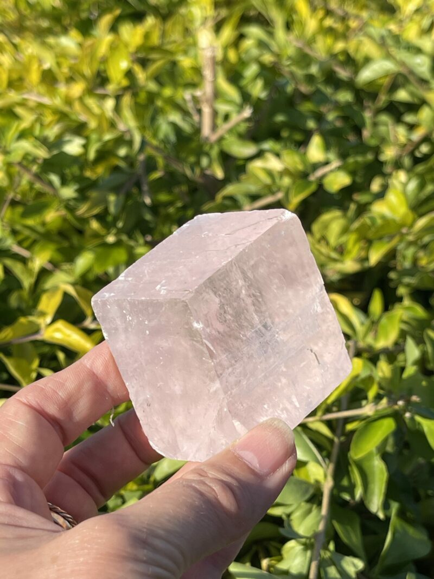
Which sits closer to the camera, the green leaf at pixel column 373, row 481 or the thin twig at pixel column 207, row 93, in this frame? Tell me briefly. Should be the green leaf.
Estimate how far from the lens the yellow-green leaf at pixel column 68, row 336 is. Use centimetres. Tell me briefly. It's 48.4 cm away.
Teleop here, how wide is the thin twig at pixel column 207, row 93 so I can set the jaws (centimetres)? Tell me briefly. Probably around 0.7 cm.
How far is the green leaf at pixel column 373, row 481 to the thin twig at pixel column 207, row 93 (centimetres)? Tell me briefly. My estimate is 28.6 cm.
